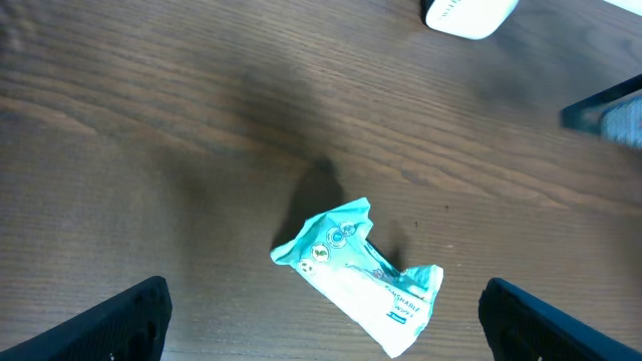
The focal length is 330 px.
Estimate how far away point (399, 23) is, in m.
0.345
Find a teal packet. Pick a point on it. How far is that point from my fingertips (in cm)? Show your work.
Where the fingertips would meet: pixel (320, 296), depth ≈ 9.5 cm
Teal packet: pixel (384, 296), depth ≈ 21.1 cm
Ahead = object depth − fingertip depth = 21.1 − 9.5 = 11.6 cm
Right of the fingertips ≈ 4.0 cm
Down from the fingertips ≈ 4.1 cm
Total distance = √(ahead² + right² + down²) = √(11.6² + 4.0² + 4.1²) = 12.9 cm
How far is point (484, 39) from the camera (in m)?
0.380
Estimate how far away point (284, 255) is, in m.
0.230
